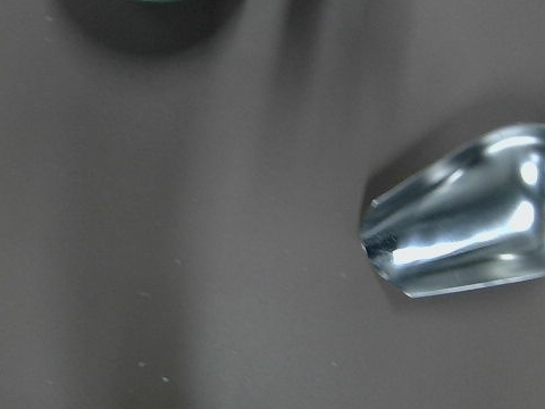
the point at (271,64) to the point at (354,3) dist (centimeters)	6.6
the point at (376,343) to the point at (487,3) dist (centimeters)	23.6
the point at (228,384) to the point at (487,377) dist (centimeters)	17.7
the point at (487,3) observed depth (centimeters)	34.4
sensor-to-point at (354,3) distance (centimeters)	33.9
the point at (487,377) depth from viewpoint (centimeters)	37.2
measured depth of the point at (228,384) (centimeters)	36.0
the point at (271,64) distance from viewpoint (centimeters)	34.0
